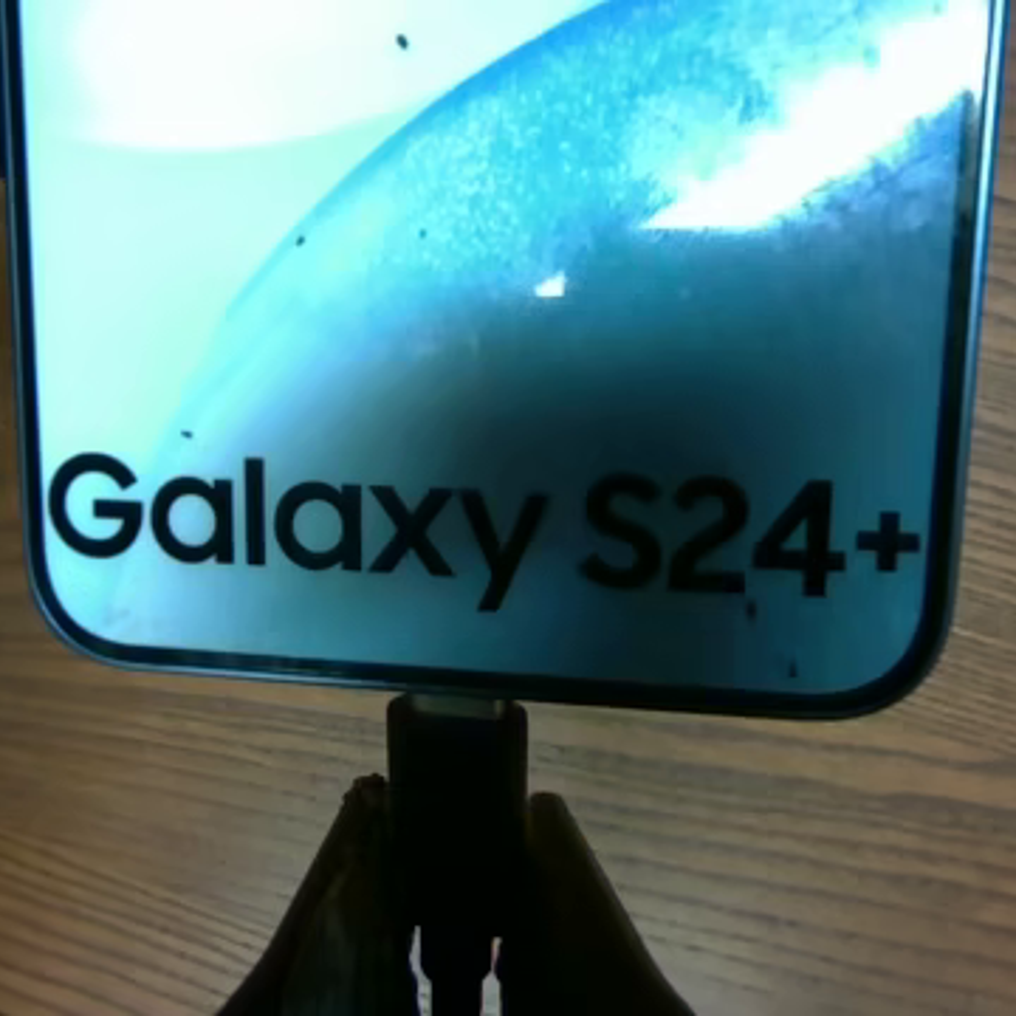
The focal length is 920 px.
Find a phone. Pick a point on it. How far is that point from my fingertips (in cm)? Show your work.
Where the fingertips would meet: at (487, 840), depth ≈ 9.5 cm
Phone: at (500, 272), depth ≈ 6.6 cm
Forward = object depth - fingertip depth = 6.6 - 9.5 = -2.9 cm
Right of the fingertips ≈ 0.1 cm
Down from the fingertips ≈ -5.2 cm
Total distance = sqrt(forward^2 + right^2 + down^2) = sqrt((-2.9)^2 + 0.1^2 + (-5.2)^2) = 6.0 cm
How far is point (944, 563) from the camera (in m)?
0.066
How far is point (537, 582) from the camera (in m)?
0.070
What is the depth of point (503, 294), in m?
0.066
